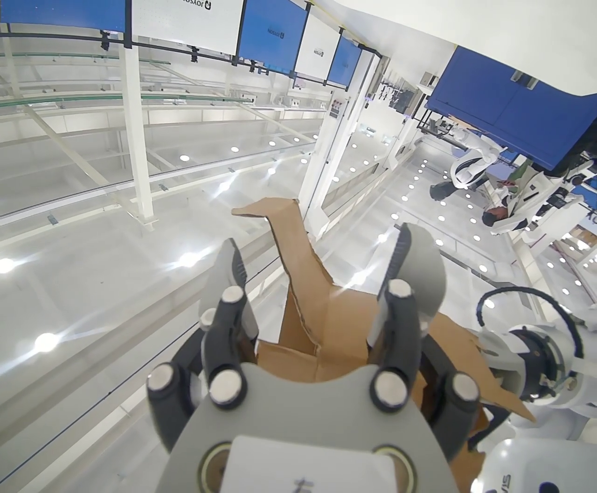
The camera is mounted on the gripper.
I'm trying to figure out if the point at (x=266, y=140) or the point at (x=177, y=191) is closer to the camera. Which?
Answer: point at (x=177, y=191)
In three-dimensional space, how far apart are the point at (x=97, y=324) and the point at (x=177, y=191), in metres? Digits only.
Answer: 2.76
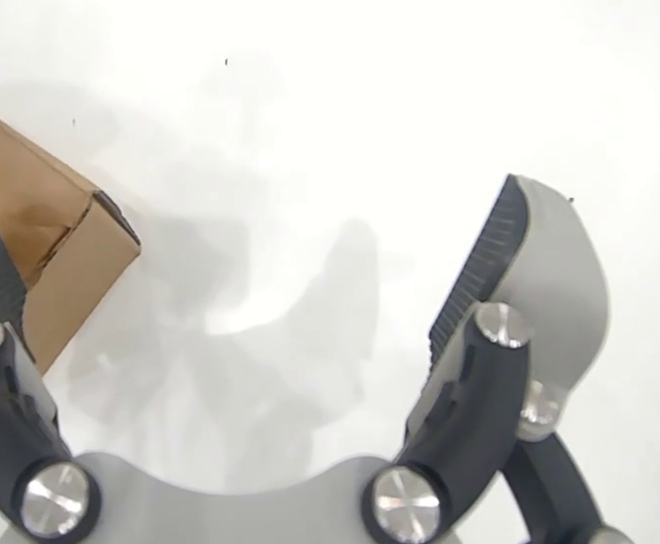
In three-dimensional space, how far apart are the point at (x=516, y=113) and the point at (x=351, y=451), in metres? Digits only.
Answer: 0.17
